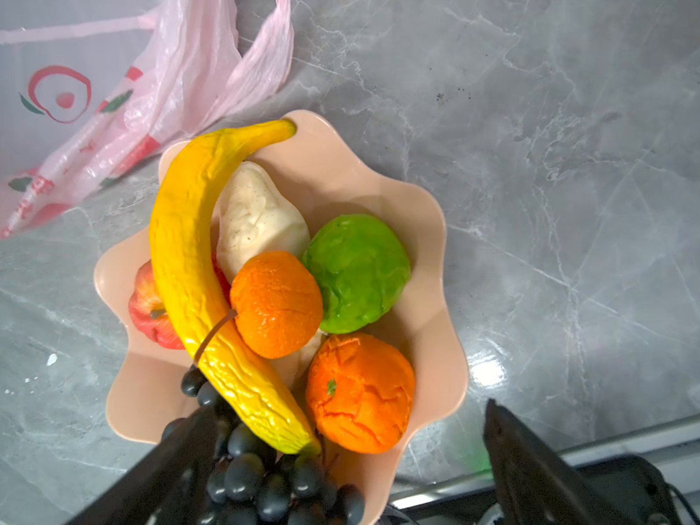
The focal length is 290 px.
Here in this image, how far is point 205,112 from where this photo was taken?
262 millimetres

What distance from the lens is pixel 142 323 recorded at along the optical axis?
7.57 inches

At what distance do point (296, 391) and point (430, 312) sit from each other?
3.93 inches

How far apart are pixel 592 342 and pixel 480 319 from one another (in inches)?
3.09

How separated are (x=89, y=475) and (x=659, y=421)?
479 millimetres

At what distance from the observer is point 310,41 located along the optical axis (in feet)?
0.814

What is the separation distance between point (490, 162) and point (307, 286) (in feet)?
0.556

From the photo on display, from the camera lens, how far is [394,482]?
0.239m

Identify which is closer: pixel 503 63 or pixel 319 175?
pixel 319 175

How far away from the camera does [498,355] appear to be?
225 mm

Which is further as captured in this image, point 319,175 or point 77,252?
point 77,252

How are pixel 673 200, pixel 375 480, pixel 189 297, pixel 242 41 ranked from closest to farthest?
pixel 189 297, pixel 375 480, pixel 673 200, pixel 242 41

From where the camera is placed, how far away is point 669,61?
207 millimetres

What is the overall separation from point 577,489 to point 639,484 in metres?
0.228

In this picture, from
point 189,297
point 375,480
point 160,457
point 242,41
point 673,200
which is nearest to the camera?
point 160,457

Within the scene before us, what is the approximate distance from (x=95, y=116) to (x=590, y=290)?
0.448 m

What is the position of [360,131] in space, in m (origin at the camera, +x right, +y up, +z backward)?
(0.010, 0.102, -0.241)

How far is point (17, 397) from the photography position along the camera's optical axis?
0.295 metres

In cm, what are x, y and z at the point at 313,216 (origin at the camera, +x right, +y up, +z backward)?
(-2.7, 3.2, -22.0)

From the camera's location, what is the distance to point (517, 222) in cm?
22.3

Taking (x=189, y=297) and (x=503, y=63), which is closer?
(x=189, y=297)

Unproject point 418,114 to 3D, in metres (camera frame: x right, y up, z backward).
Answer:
(0.055, 0.111, -0.234)

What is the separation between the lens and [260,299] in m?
0.150
